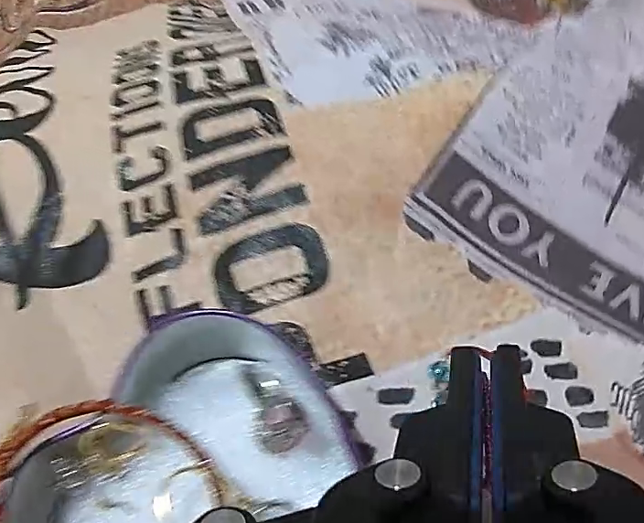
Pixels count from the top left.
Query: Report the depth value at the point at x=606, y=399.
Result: 6.4in
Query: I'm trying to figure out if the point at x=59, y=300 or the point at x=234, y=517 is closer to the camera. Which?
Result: The point at x=234, y=517
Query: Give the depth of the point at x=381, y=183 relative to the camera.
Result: 8.1in
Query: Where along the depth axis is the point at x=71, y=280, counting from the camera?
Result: 7.8in
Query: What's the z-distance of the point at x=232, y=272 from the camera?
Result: 7.6in
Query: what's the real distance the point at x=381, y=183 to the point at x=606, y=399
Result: 4.4in
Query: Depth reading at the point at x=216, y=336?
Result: 6.0in
